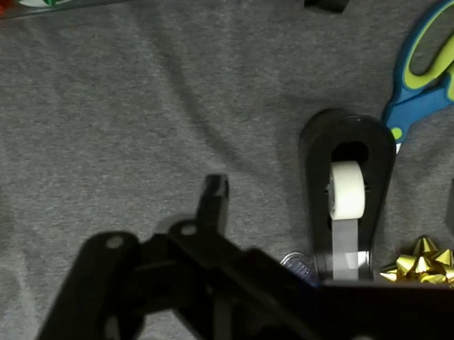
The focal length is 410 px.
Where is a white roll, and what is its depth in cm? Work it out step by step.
Pixel: (346, 188)
Edges: (344, 161), (348, 219)
Size in the image = sqrt((348 - 344)^2 + (219 - 161)^2) = 58 px
Real size ≈ 4.1 cm
Distance from the camera = focal length * real size / size in the image = 410 * 4.1 / 58 = 29.0 cm
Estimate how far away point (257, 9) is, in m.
0.31
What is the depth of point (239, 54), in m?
0.32
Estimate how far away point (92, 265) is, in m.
0.10
